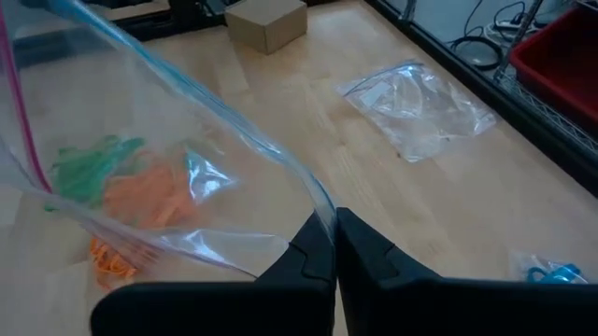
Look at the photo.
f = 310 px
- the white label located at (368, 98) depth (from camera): 423 mm
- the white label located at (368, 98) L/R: right
